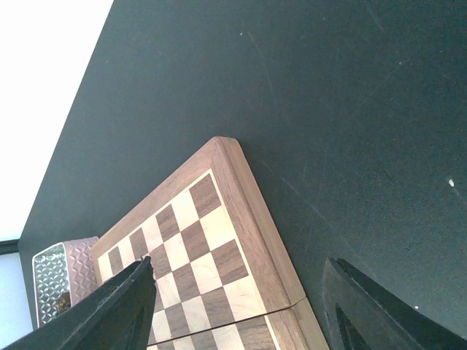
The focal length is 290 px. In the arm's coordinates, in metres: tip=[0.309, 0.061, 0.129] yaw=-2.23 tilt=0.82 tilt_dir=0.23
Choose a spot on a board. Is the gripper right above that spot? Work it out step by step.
Board: at (205, 227)
Going straight down, the gripper lands at: (356, 230)
Offset right in the picture ~ -0.119 m
Offset up in the picture ~ -0.007 m
Picture right, in the arm's axes = (cos(yaw), sin(yaw)) = (cos(-2.23), sin(-2.23)) = (-0.612, -0.790)
Picture up, in the arm's axes = (-sin(yaw), cos(yaw)) = (0.790, -0.612)
Move = offset right * picture right + offset up * picture up = -0.119 * (-0.612, -0.790) + (-0.007) * (0.790, -0.612) = (0.067, 0.098) m
Goal = tip + move = (0.309, 0.061) + (0.067, 0.098) = (0.376, 0.159) m
Distance to move = sqrt(0.067**2 + 0.098**2) = 0.119 m
Lined up (within 0.02 m)? 0.119 >= 0.02, so no
